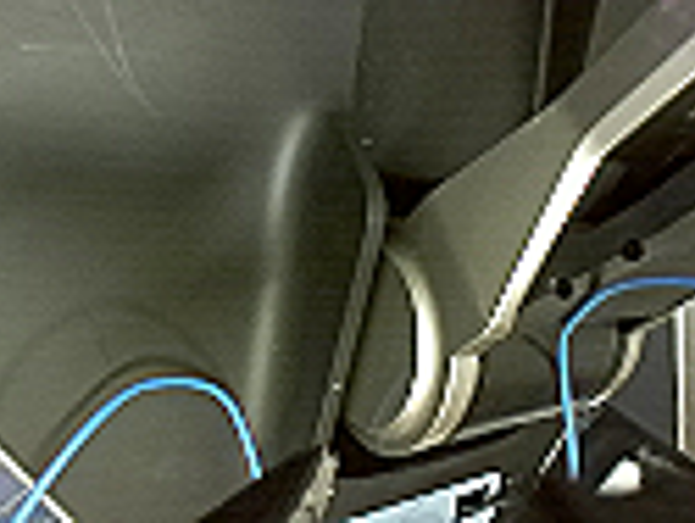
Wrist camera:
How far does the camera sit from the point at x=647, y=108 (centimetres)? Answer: 17.4 cm
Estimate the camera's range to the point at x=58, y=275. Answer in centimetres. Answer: 22.0 cm
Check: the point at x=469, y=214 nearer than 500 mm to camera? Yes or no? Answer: yes
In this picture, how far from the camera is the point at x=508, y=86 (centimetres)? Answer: 36.6 cm
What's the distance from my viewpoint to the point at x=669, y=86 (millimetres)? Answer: 168 mm
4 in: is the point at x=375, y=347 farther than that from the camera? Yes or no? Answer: yes
